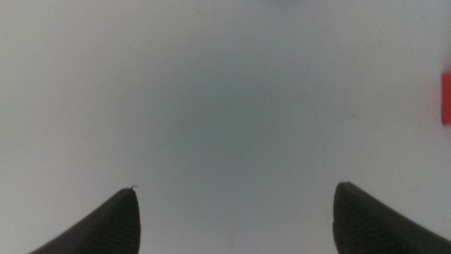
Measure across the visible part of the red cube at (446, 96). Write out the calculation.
Real size ≈ 5.4 cm
Endpoints: (446, 72), (446, 125)
Size in the image = 125 - 72 = 53 px
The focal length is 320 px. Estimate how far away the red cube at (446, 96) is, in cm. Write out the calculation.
Distance = focal length × real size / size in the image = 320 × 5.4 / 53 = 32.6 cm
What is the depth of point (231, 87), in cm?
30.8
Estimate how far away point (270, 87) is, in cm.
31.1
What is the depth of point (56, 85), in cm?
29.3
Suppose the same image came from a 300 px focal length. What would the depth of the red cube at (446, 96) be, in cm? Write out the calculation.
Distance = focal length × real size / size in the image = 300 × 5.4 / 53 = 30.6 cm
